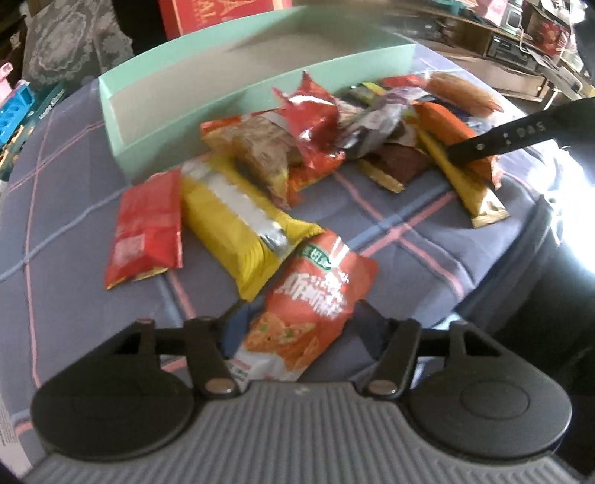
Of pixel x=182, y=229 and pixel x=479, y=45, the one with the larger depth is pixel x=479, y=45.
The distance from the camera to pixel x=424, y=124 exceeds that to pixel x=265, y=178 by 62 millimetres.
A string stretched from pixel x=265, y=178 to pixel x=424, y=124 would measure 178 millimetres.
